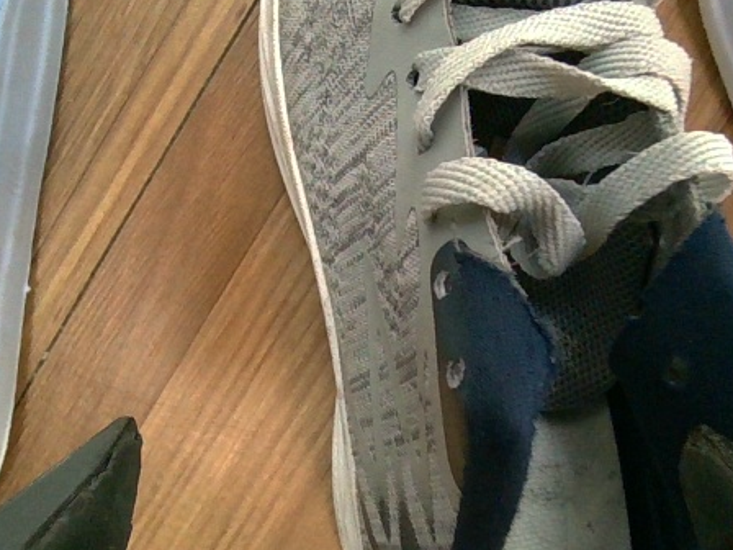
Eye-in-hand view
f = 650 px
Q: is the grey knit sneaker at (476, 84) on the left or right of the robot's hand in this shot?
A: Right
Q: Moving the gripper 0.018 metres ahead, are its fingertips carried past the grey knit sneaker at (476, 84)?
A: No
